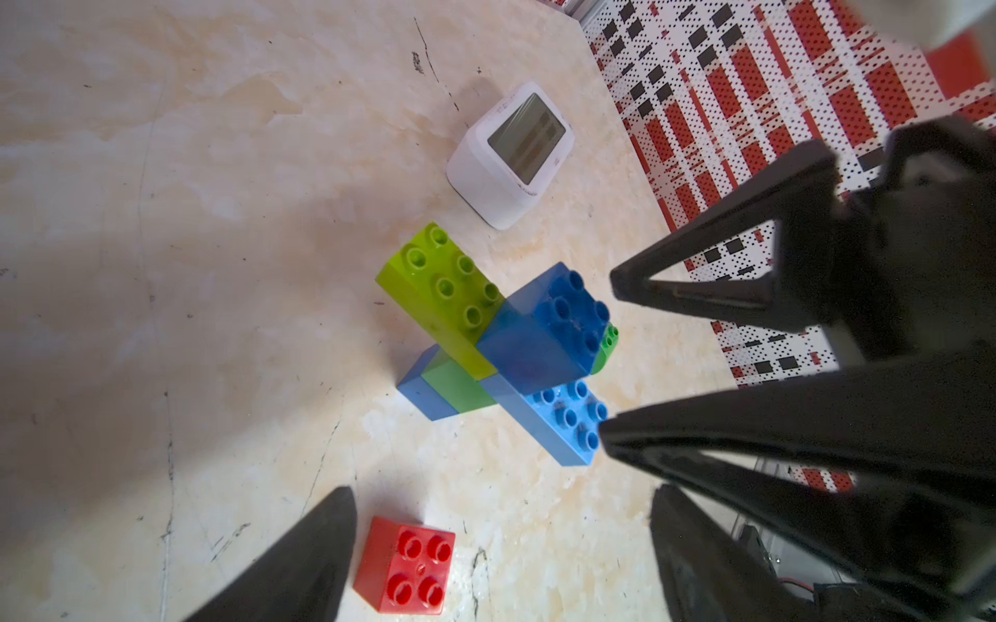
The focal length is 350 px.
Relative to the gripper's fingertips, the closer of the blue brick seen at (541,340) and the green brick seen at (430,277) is the blue brick.
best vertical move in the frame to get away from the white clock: down
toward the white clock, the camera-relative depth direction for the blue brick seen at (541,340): farther
